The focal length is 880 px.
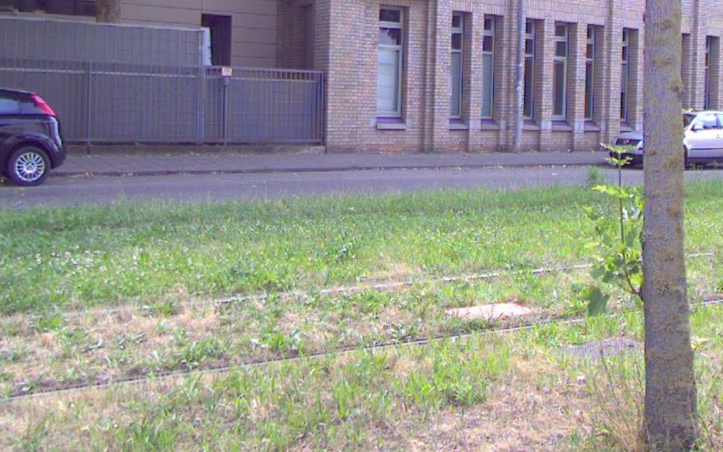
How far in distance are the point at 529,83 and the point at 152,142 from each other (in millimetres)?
11040

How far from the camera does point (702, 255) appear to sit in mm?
8207

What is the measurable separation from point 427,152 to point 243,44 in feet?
20.2

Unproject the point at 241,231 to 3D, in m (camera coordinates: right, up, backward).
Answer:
(-1.16, -0.03, -8.67)

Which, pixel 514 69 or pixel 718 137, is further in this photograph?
pixel 514 69

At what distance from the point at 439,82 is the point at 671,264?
1546 centimetres

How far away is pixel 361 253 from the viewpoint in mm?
7661

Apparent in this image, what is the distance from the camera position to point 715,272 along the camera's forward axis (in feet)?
23.7

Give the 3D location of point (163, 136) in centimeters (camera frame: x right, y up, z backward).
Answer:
(-435, 191, -1948)

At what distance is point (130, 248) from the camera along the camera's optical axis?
7.45m

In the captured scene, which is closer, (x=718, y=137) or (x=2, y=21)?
(x=2, y=21)

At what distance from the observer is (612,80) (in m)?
25.6

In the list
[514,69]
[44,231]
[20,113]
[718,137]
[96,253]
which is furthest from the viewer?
[514,69]

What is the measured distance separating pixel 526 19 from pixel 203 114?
32.5ft

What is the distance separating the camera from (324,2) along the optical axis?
20.8 metres

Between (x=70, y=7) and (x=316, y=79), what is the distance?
6133 mm

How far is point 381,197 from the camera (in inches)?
447

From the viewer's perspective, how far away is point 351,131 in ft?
70.6

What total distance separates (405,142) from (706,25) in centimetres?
1197

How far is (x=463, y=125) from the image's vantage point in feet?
76.7

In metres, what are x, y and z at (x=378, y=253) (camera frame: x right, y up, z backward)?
(0.15, -0.21, -7.56)

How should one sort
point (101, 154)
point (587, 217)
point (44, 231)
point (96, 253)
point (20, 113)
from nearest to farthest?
point (587, 217) < point (96, 253) < point (44, 231) < point (20, 113) < point (101, 154)

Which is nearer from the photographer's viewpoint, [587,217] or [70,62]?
[587,217]
